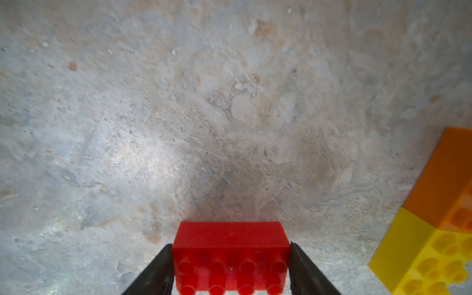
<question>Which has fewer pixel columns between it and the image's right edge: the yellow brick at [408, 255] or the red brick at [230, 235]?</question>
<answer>The yellow brick</answer>
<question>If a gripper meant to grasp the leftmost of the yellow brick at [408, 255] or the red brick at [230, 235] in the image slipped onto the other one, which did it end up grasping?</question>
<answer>The yellow brick</answer>
